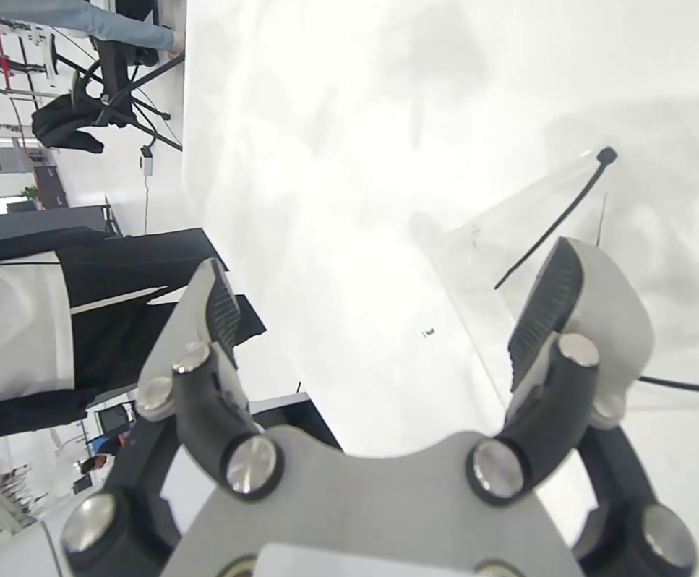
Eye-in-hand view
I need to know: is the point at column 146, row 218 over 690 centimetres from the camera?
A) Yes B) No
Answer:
B) No
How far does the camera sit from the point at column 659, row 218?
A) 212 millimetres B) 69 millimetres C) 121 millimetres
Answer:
C) 121 millimetres
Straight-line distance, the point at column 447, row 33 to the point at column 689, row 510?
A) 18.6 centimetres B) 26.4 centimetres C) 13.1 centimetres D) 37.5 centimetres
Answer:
B) 26.4 centimetres
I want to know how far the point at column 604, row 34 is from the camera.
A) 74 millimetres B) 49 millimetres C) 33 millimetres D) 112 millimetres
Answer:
D) 112 millimetres
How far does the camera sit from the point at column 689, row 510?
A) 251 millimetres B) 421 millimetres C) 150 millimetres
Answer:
C) 150 millimetres
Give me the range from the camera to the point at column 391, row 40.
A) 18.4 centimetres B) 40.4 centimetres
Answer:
A) 18.4 centimetres
